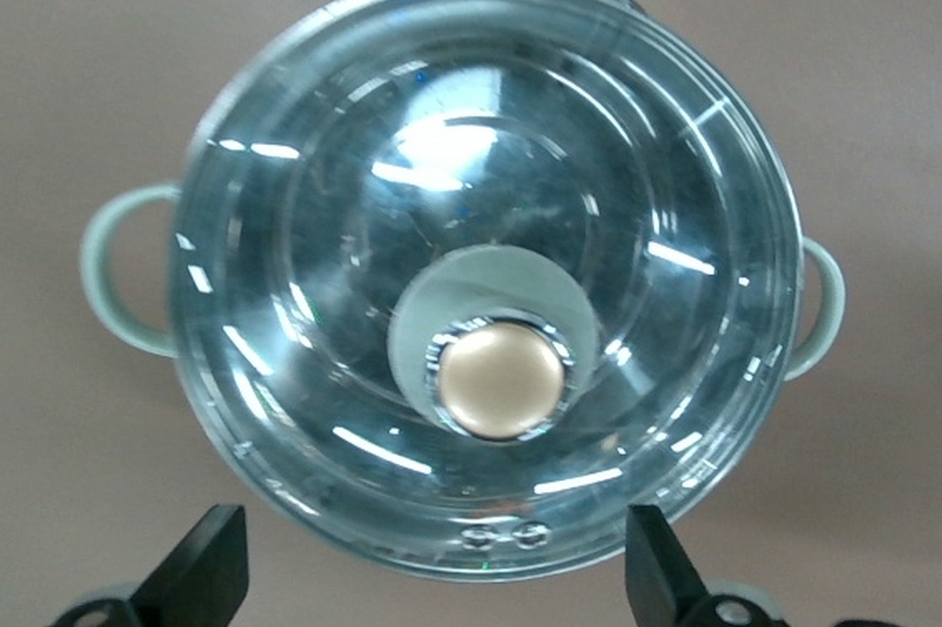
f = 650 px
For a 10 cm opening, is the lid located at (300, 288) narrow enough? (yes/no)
no

